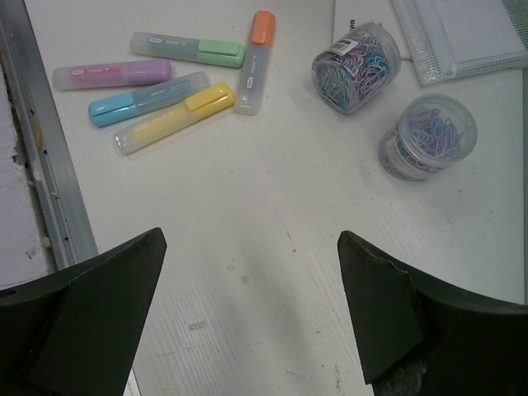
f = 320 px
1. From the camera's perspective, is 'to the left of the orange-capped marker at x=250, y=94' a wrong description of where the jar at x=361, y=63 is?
yes
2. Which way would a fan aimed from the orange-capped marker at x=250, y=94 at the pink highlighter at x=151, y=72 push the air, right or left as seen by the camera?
left
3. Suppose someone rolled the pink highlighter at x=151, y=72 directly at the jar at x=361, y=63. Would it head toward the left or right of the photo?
right
